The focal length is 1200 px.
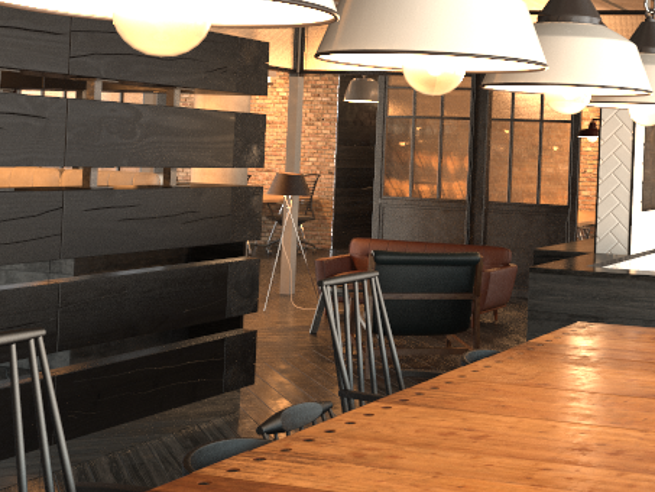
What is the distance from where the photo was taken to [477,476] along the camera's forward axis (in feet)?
7.81

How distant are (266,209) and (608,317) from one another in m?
11.8

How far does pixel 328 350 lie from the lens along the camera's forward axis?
8689mm

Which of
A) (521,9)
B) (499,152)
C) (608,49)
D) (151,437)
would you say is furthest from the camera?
(499,152)

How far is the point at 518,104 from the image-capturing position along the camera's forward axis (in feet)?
38.8

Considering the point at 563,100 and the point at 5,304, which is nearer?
the point at 563,100

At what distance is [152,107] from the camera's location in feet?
19.1

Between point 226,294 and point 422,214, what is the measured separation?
242 inches

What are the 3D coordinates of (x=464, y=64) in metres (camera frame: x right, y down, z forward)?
(0.21, -0.28, 1.85)

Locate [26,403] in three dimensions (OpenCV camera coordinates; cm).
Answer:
(-116, 62, 531)

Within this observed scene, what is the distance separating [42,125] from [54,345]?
92cm

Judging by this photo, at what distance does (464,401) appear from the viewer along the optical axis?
3084 mm

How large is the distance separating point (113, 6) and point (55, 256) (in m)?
4.20

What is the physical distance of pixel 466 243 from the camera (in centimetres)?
1101

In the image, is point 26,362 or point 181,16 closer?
point 181,16

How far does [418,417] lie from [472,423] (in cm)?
14

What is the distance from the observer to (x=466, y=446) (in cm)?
263

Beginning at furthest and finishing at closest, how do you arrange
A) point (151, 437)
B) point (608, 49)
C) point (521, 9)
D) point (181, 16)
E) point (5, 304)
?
point (151, 437)
point (5, 304)
point (608, 49)
point (521, 9)
point (181, 16)

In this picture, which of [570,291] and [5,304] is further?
[570,291]

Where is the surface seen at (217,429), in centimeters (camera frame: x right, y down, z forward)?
(-50, 90, 633)

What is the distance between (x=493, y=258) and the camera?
1017cm

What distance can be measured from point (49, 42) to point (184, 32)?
4126 millimetres

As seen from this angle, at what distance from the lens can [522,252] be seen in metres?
11.9
